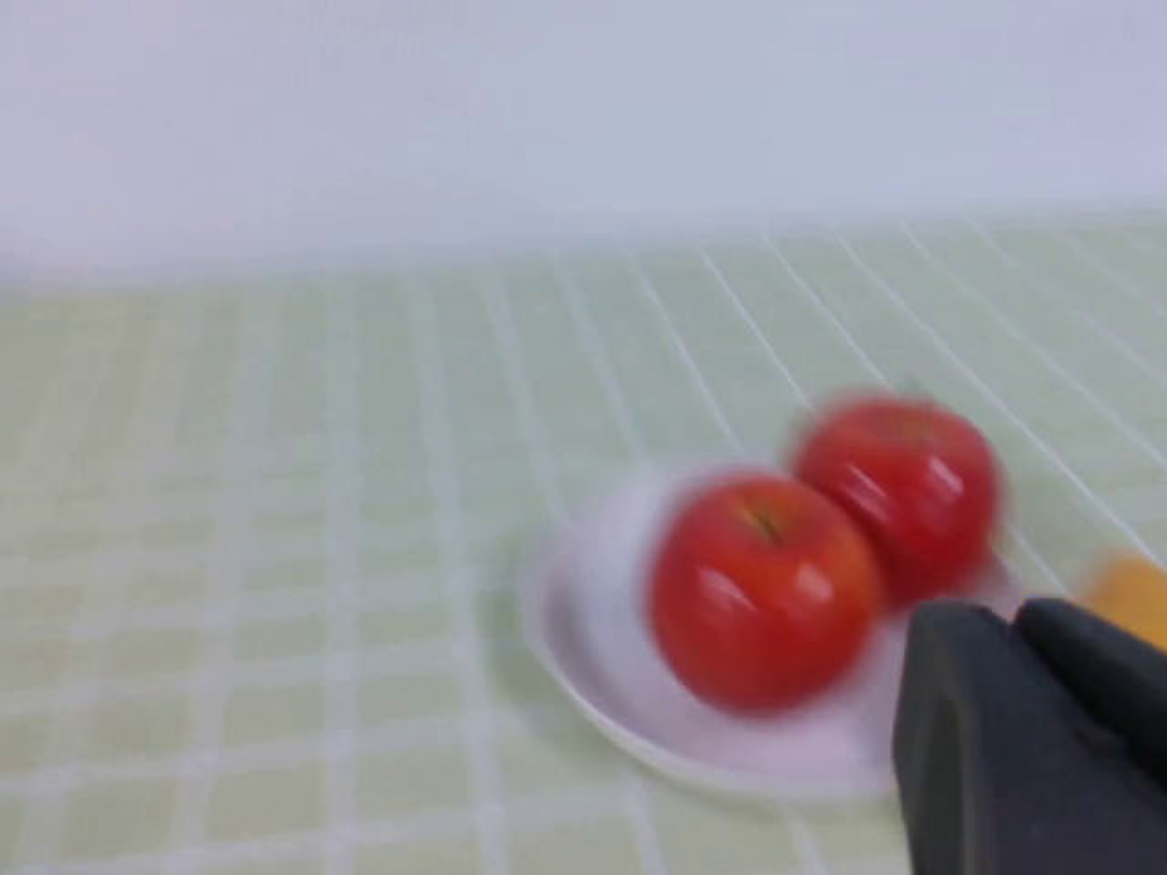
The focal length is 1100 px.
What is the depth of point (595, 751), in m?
0.39
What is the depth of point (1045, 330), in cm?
66.9
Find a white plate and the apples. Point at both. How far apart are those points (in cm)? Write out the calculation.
White plate: pixel (584, 629), depth ≈ 43.6 cm
Apples: pixel (763, 587), depth ≈ 34.7 cm
Difference across the image ≈ 6.2 cm
Depth difference = 43.6 − 34.7 = 8.9 cm
Distance = √(difference across the image² + depth difference²) = √(6.2² + 8.9²) = 10.8 cm
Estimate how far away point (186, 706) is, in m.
0.42
